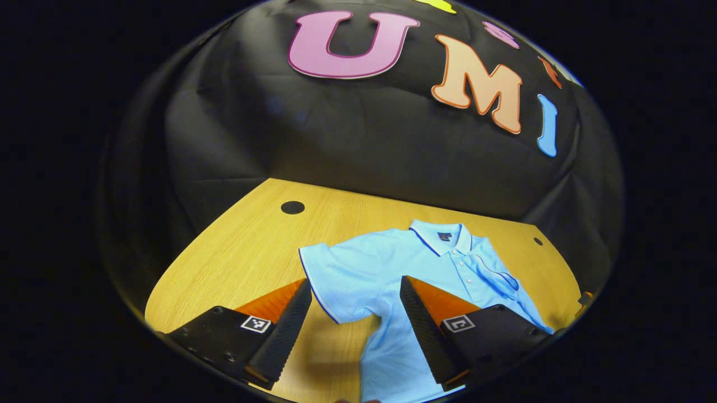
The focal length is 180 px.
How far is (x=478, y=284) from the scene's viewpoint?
0.797 feet

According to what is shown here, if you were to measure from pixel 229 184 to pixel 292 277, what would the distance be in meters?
0.406

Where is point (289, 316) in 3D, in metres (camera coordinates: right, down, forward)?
(-0.040, 0.074, 0.082)

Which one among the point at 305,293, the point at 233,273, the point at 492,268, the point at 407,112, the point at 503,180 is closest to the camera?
the point at 305,293

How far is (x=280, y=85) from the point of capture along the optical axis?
1.023ft

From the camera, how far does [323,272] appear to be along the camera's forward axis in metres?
0.235

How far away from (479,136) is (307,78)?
0.476 metres

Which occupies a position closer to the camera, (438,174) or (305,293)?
(305,293)

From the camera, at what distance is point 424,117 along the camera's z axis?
365 mm

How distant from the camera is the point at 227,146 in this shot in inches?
14.68

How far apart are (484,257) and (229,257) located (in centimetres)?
49.5

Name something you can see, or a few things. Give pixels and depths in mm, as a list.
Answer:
- collar (442, 238): 370 mm

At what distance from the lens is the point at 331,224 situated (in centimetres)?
36.7

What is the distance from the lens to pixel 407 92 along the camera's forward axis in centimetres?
33.1

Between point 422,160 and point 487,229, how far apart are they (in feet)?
1.050

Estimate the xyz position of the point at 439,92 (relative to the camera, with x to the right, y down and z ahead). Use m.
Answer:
(0.200, -0.319, 0.321)

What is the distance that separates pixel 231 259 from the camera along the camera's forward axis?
220mm

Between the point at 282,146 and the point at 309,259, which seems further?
the point at 282,146
